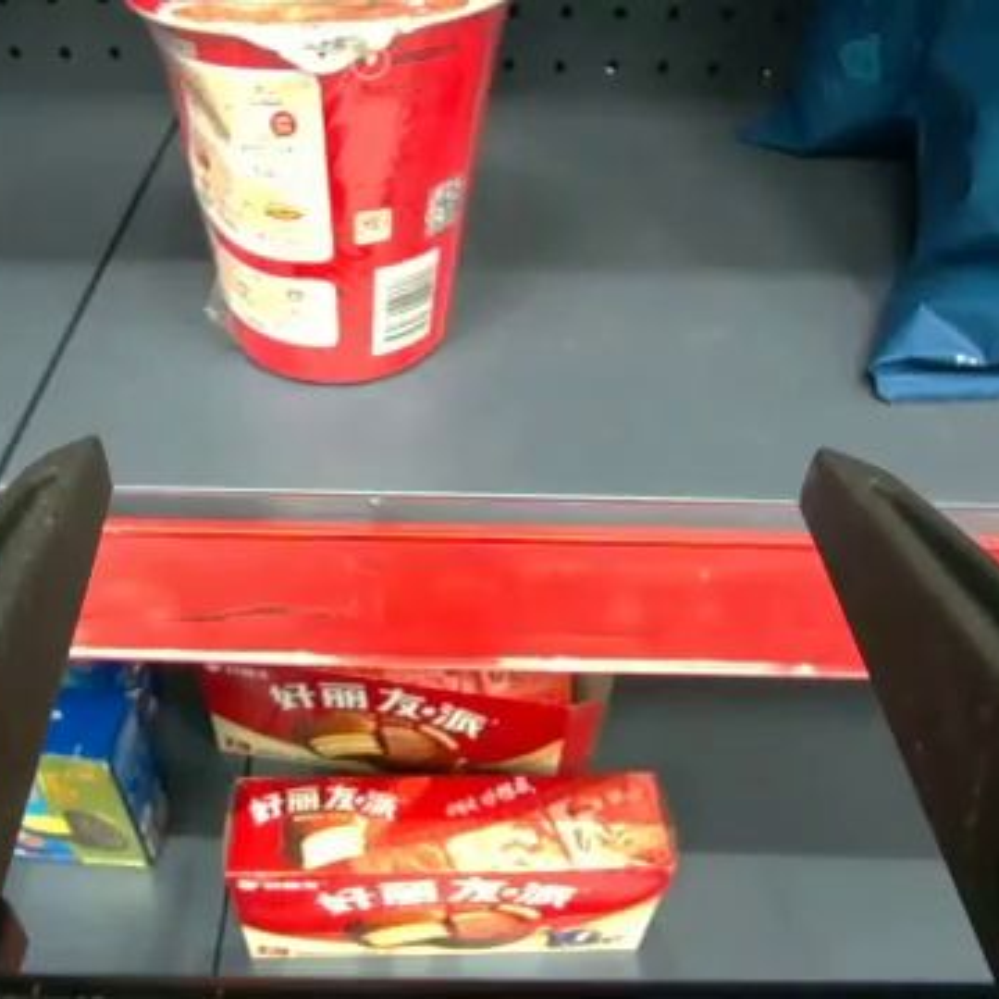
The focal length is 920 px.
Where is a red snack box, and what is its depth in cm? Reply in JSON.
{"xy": [381, 864], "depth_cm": 45.4}
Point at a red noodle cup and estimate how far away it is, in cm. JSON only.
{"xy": [331, 92], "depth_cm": 20.6}
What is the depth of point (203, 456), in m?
0.253
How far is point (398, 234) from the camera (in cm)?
24.2
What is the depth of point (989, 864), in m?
0.086
